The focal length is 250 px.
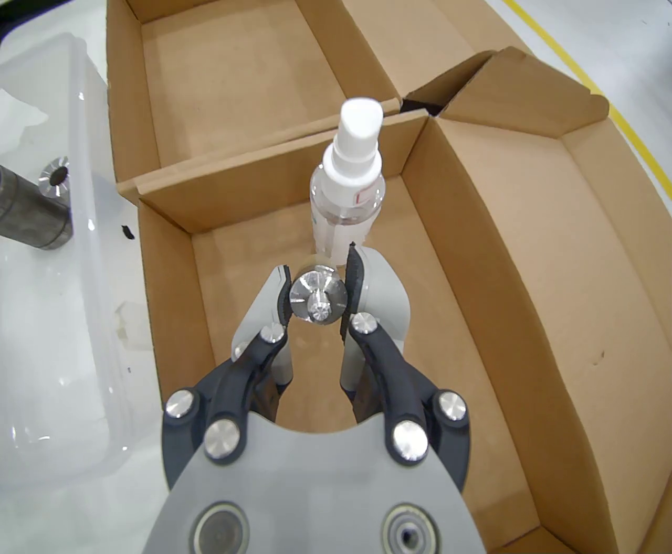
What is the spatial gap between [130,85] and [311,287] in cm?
28.9

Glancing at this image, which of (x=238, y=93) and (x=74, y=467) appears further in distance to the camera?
(x=238, y=93)

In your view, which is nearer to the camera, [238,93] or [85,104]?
[85,104]

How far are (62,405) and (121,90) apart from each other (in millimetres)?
278

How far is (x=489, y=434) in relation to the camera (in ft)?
0.606

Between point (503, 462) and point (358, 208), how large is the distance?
22.5 cm

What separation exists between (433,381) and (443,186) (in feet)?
0.503

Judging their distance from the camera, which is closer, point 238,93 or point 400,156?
point 400,156

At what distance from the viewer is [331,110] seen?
260 millimetres

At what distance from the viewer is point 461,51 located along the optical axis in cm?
28.2

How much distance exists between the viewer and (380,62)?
0.190 m

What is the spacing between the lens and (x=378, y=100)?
8.15 inches

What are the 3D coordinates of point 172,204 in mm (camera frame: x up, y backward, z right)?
(45, -182, -114)

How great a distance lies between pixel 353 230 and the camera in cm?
14.3

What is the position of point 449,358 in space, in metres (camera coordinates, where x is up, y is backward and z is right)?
(-0.075, -0.199, 0.099)

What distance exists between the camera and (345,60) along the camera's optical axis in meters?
0.238

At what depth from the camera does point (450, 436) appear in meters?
0.062
